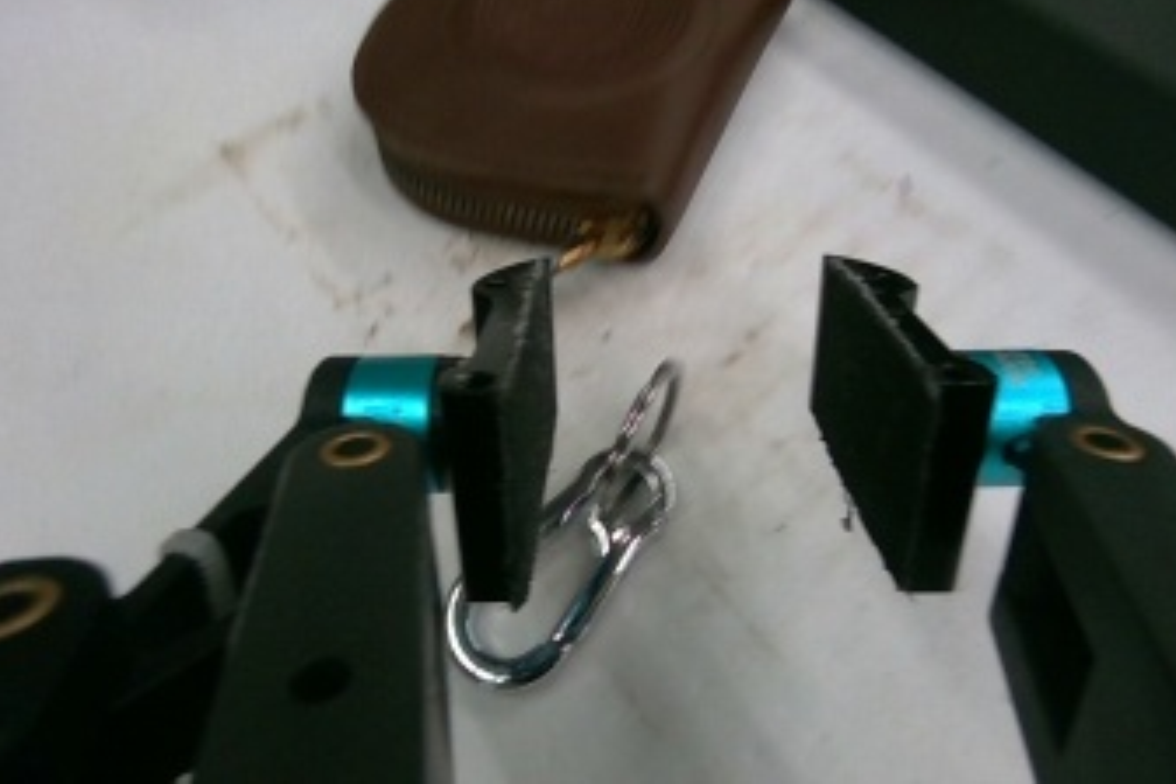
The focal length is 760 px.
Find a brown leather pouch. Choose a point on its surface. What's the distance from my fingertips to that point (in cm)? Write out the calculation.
Where the fingertips would meet: pixel (685, 407), depth ≈ 11.2 cm
Brown leather pouch: pixel (558, 57), depth ≈ 17.0 cm
Forward = object depth - fingertip depth = 17.0 - 11.2 = 5.8 cm
Right of the fingertips ≈ -2.4 cm
Down from the fingertips ≈ -7.5 cm
Distance = √(forward² + right² + down²) = √(5.8² + (-2.4)² + (-7.5)²) = 9.8 cm
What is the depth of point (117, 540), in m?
0.138
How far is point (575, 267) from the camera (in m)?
0.171
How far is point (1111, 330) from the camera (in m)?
0.161
